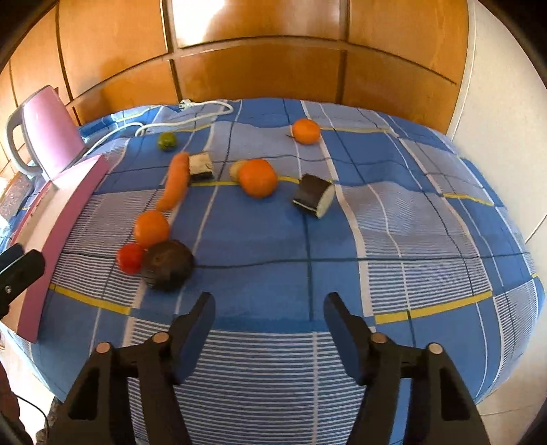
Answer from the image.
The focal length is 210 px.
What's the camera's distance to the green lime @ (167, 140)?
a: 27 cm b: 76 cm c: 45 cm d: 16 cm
a
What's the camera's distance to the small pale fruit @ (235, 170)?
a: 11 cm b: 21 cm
b
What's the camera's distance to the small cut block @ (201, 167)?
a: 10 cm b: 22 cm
b
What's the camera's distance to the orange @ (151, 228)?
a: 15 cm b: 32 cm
a
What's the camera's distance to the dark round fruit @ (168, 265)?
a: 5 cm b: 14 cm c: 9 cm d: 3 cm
b
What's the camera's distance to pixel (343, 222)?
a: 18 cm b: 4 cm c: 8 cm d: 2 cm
a
